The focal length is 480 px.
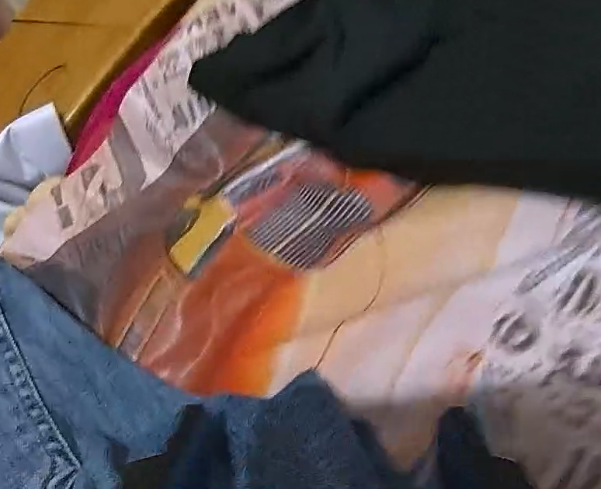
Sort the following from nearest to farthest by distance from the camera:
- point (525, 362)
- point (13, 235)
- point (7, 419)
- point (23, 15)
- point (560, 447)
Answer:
point (560, 447), point (525, 362), point (7, 419), point (13, 235), point (23, 15)

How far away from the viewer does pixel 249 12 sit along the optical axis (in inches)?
10.19

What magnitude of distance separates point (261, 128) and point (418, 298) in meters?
0.13

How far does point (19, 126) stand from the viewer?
333mm

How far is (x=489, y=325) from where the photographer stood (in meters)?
0.13

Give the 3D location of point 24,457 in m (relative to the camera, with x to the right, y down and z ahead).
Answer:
(-0.097, 0.070, 0.134)

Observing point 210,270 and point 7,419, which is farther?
point 210,270

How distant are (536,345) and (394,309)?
0.05 meters

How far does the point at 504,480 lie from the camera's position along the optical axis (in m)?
0.07

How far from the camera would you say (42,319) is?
17.7cm

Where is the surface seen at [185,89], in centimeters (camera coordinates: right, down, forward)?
(-6.4, -8.8, 25.5)

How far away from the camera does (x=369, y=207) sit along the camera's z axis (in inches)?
8.49

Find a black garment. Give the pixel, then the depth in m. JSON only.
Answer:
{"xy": [492, 58], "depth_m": 0.202}

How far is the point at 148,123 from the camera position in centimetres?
25.1

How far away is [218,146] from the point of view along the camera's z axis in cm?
24.8

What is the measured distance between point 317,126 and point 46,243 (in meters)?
0.15

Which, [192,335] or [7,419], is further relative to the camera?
[192,335]

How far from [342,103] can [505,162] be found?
0.08 m
